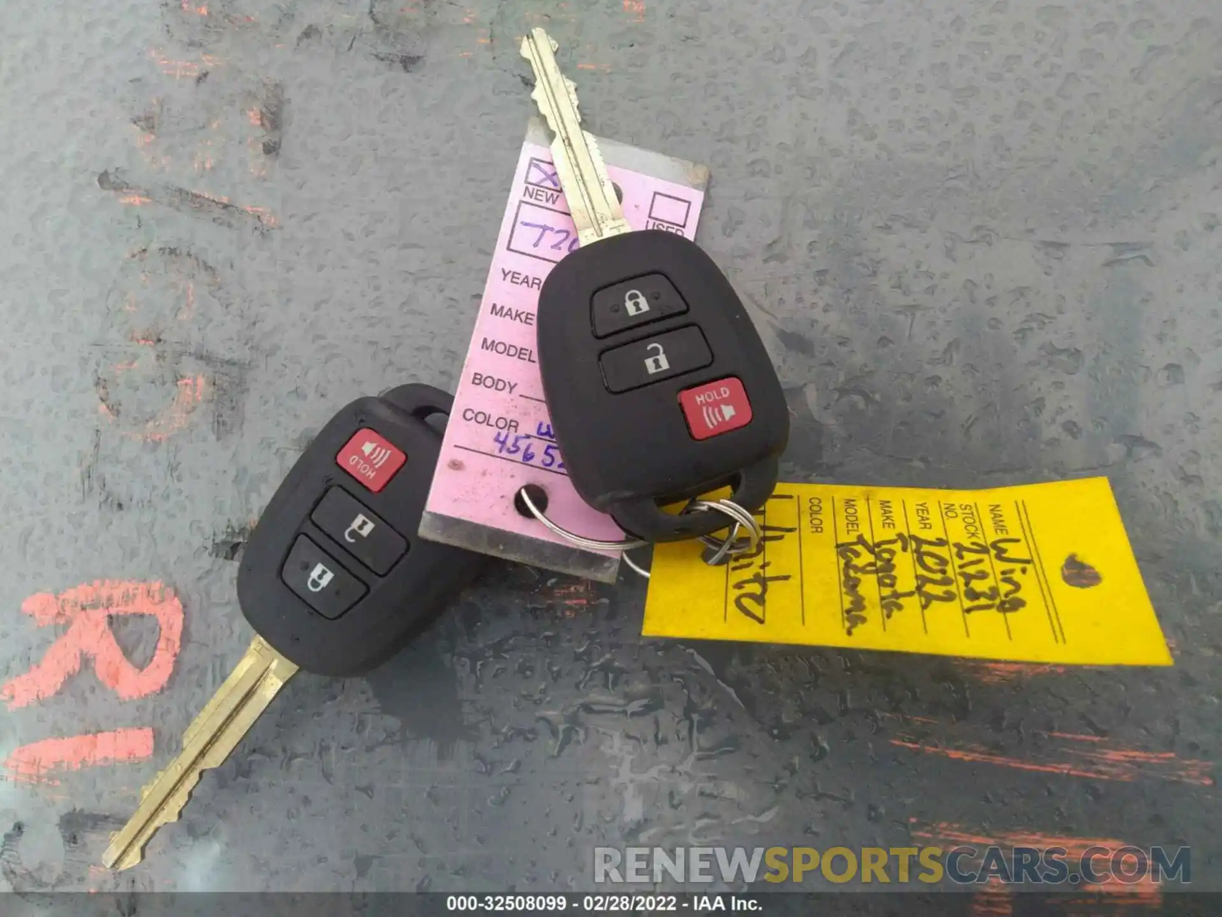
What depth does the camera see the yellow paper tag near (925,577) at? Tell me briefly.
17.4 cm from the camera.
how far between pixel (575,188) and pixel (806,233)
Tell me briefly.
I get 5.0 cm.
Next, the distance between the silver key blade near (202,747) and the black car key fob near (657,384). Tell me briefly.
Around 11.0 cm, point to point.
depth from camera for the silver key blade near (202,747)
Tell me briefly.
Around 19.3 cm.
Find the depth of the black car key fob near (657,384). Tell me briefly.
I'd estimate 16.9 cm.
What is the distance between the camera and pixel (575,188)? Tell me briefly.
I'd estimate 19.8 cm.
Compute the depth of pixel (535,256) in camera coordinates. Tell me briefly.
Close to 19.7 cm.
